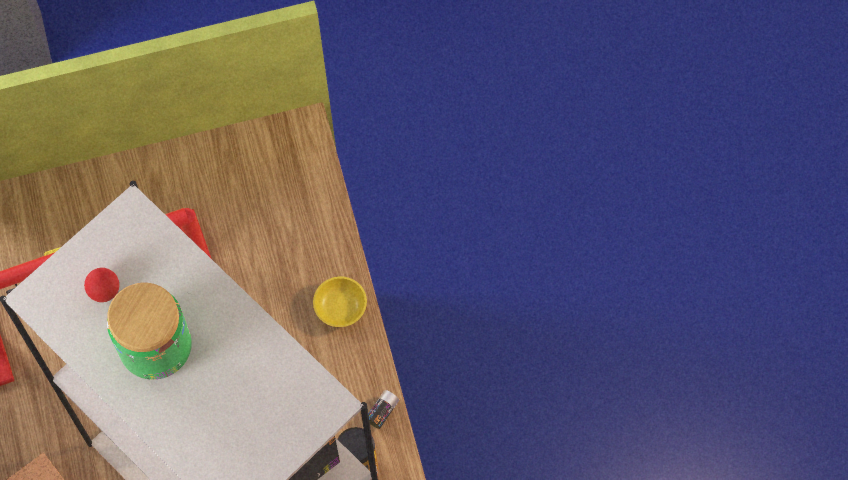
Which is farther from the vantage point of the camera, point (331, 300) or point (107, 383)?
point (331, 300)

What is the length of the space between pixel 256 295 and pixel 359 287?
6.01 inches

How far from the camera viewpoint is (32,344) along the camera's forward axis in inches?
99.29

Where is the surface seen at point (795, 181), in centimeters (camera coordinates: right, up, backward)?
(72.4, 11.4, -402.8)

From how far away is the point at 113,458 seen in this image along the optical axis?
114.91 inches

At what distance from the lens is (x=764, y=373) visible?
12.742 feet

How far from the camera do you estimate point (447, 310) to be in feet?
12.929

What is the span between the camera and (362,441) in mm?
2791

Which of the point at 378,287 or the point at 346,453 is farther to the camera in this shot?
the point at 378,287

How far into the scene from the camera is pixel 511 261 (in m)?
3.976

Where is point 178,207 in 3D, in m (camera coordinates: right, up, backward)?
(-0.365, 0.048, -3.069)

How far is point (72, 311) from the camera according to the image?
2369mm

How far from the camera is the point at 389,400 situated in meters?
2.926

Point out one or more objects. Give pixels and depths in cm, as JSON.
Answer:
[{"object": "bowl", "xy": [340, 301], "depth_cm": 300.5}, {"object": "jar", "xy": [149, 331], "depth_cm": 224.5}]

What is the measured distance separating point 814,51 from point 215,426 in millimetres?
2161

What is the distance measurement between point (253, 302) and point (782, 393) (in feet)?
5.726

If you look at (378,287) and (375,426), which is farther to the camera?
(378,287)

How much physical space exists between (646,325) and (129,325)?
183.3cm
